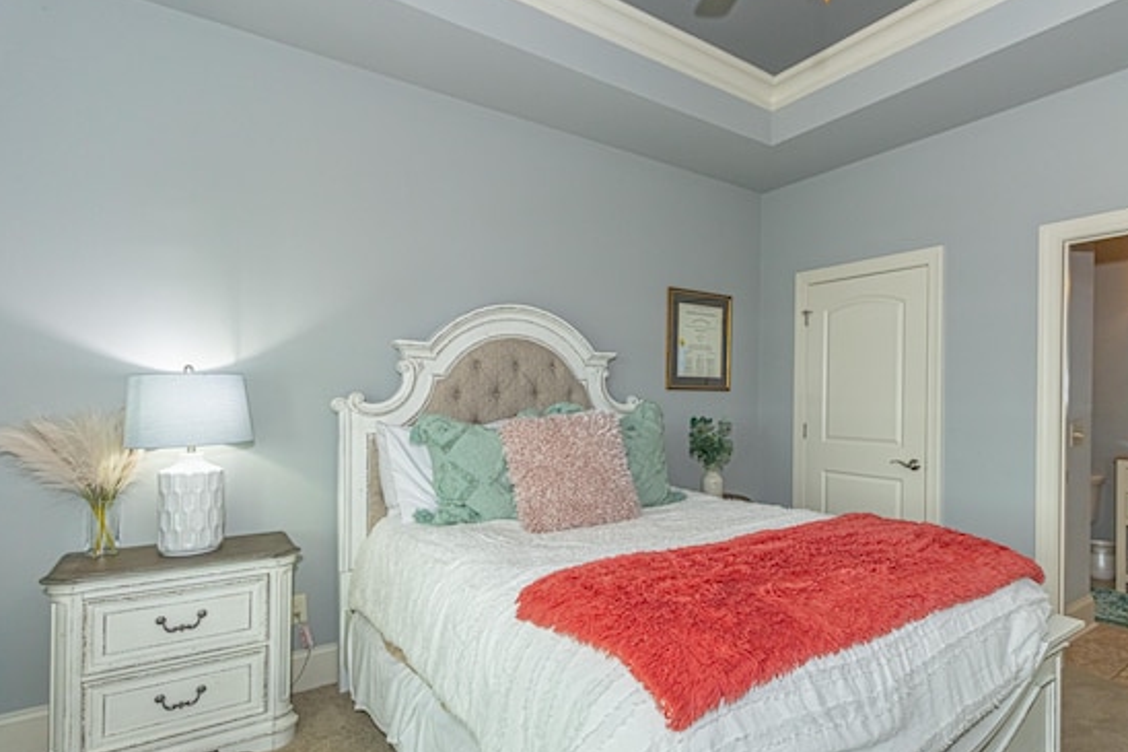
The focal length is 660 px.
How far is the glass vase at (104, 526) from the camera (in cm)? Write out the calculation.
Opposite edges: (104, 502), (101, 556)
Physical size: about 17.9 cm
Size in the image = sqrt((104 - 101)^2 + (556 - 502)^2) = 54 px
Distance from the camera = focal length * physical size / size in the image = 660 * 17.9 / 54 = 218.8 cm
